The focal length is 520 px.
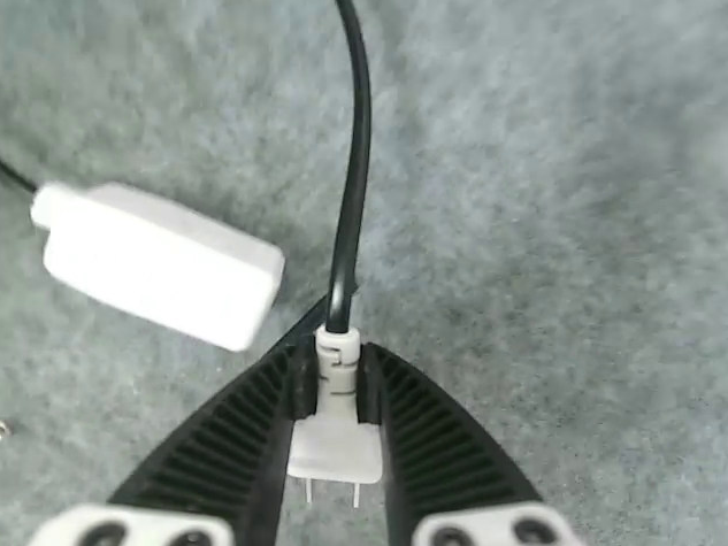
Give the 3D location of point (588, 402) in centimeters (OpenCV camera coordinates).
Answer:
(8.0, 4.6, 18.8)

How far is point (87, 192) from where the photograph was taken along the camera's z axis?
0.429 feet

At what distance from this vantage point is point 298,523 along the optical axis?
177mm

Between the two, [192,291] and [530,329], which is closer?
[192,291]

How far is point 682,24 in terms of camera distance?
0.517 ft

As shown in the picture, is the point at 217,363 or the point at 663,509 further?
the point at 663,509

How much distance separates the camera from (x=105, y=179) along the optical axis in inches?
5.38

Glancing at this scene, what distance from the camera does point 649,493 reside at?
20.4 cm

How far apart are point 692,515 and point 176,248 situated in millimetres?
224

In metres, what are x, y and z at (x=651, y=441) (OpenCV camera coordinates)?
(0.108, 0.063, 0.198)

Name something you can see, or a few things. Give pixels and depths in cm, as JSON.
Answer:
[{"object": "white outlet socket block", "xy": [158, 264], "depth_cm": 13.1}]

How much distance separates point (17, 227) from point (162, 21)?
65 millimetres

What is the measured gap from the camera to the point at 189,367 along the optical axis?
0.508 feet

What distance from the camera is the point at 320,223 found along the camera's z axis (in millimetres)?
151

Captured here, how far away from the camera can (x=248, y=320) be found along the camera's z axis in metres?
0.14

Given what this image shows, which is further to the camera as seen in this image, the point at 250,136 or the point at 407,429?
the point at 250,136

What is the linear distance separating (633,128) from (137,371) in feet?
0.55

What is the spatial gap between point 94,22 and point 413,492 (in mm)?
129
